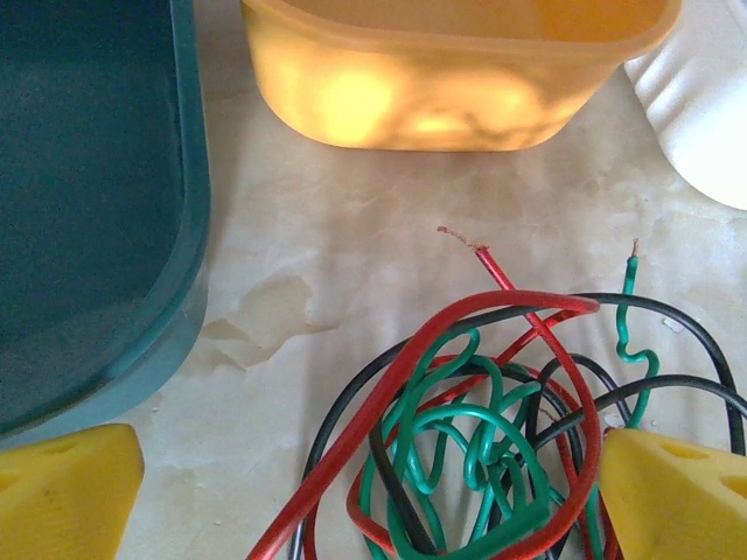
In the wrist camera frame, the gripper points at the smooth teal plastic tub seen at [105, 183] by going up.
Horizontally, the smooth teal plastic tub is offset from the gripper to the left.
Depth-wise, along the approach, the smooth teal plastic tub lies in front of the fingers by 9.8 centimetres.
